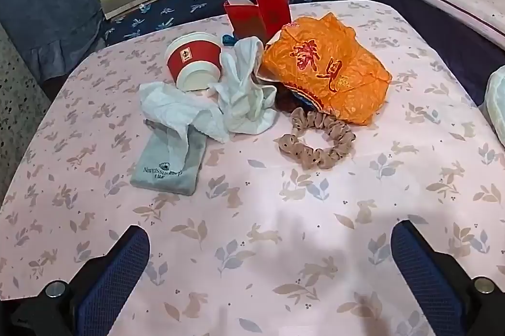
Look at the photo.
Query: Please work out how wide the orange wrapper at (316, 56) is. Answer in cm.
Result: 13.1 centimeters.
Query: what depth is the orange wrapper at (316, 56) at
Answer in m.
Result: 0.288 meters.
